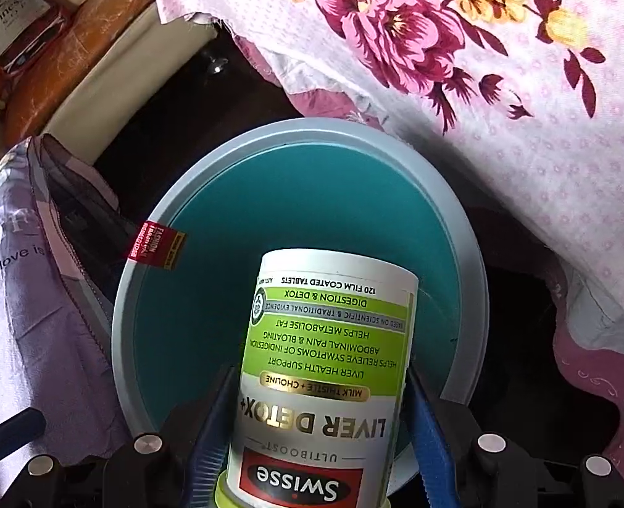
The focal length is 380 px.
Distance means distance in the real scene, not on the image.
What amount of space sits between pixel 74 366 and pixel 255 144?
196 mm

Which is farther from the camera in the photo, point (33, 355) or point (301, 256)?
point (33, 355)

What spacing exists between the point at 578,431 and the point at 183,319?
44.0 cm

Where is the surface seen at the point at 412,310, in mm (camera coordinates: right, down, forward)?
(29, 16, 105)

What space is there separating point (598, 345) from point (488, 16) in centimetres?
25.5

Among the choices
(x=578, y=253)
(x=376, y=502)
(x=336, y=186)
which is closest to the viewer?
(x=376, y=502)

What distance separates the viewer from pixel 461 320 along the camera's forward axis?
0.492 ft

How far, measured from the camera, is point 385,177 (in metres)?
0.216

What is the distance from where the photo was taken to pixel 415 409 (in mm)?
97

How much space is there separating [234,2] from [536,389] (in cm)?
55.3

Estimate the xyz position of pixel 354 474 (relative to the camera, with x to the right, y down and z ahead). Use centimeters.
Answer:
(1.1, 5.6, 8.4)

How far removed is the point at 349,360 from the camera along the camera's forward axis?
9.1 centimetres

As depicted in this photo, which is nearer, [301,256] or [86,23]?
[301,256]

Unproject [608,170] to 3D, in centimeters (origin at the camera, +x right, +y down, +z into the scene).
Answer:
(13.0, -3.9, 12.7)

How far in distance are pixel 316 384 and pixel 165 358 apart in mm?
204

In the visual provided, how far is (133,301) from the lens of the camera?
0.247 m

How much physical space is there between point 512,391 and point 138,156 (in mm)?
1157

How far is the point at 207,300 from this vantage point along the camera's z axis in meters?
0.303

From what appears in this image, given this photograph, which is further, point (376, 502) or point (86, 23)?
point (86, 23)

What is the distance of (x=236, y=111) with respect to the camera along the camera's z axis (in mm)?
994

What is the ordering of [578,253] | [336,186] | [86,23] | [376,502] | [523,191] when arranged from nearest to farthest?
[376,502] < [578,253] < [523,191] < [336,186] < [86,23]

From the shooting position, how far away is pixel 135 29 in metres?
0.776

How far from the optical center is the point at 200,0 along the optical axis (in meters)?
0.439
